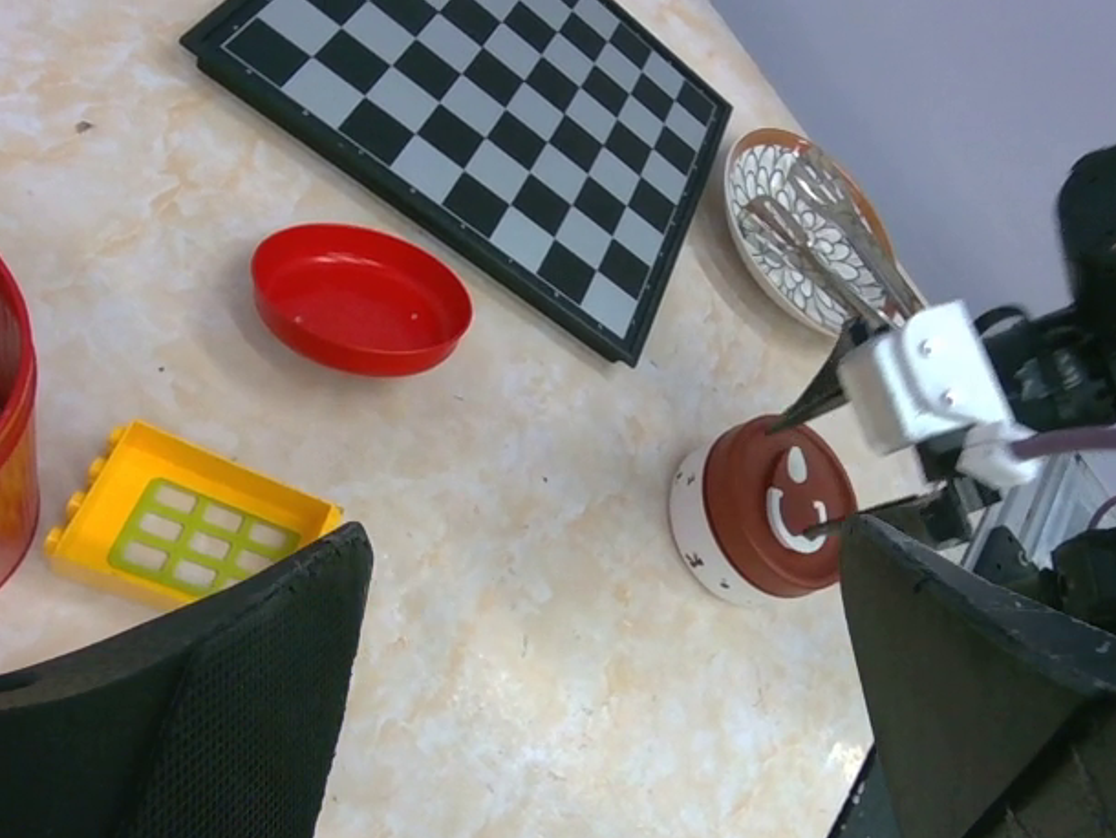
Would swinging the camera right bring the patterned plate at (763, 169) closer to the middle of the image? yes
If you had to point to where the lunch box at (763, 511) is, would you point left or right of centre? right
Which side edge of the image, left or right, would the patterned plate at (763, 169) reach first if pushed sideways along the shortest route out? right
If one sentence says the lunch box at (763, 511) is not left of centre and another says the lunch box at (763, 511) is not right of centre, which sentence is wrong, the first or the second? the second
